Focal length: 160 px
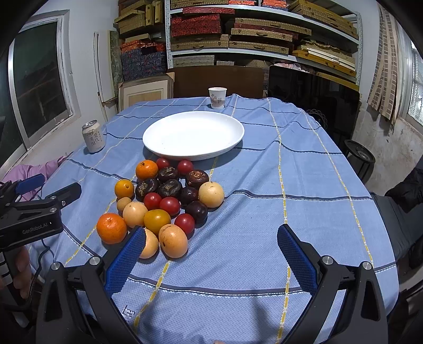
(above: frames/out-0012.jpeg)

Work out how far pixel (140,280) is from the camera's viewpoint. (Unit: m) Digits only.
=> 0.161
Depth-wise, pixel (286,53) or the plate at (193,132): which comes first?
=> plate at (193,132)
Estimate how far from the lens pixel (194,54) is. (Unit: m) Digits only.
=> 1.176
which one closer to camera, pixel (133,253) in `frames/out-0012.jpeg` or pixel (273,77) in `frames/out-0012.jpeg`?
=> pixel (133,253) in `frames/out-0012.jpeg`
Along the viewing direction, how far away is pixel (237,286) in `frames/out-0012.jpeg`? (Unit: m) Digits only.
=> 0.160
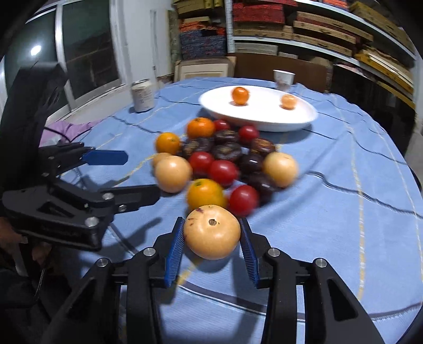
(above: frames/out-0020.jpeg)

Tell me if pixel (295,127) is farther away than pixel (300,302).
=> Yes
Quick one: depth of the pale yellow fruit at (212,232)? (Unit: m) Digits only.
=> 0.101
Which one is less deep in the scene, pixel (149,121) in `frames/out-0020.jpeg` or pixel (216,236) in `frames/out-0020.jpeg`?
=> pixel (216,236) in `frames/out-0020.jpeg`
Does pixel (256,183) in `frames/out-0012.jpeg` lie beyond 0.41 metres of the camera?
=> No
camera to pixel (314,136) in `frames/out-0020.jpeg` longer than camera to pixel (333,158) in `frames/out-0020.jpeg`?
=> Yes
